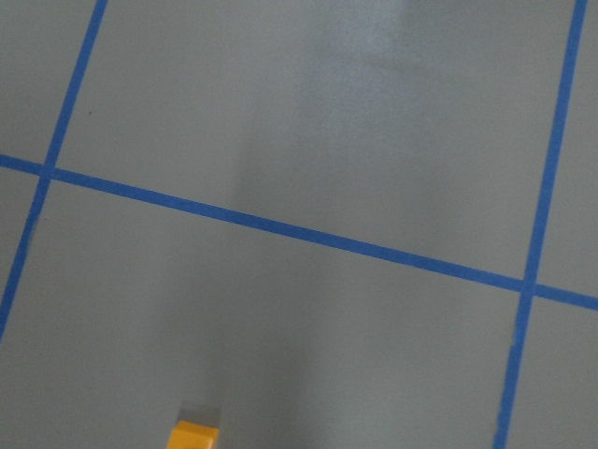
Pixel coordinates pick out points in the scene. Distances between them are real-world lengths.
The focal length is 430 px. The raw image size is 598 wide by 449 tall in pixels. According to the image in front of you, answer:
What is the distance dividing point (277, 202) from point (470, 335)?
7.22 inches

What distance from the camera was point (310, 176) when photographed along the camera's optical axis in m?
0.353

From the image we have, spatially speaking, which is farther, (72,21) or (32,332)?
(72,21)

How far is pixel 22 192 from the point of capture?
0.359 meters

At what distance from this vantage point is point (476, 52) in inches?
14.15

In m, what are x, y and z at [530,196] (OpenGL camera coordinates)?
(0.184, 0.021, -0.345)

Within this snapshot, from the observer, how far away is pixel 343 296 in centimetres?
34.2

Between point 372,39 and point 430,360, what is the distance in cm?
26.5

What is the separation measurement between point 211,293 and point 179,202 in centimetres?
7.8

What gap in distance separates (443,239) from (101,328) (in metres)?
0.282

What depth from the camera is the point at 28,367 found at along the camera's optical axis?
0.344m

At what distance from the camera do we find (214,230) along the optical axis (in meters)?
0.351

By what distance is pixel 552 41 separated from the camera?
1.176 feet

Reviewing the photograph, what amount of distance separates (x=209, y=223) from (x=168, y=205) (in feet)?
0.122

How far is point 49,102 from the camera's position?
0.366 meters

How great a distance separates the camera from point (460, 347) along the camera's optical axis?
1.099ft

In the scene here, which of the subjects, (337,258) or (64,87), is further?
(64,87)

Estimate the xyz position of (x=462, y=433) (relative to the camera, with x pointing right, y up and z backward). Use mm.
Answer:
(124, -160, -328)

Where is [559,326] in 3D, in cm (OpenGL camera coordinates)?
(20.1, -8.0, -33.4)

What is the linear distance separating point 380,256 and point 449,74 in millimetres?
162

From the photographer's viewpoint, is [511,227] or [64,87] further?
[64,87]
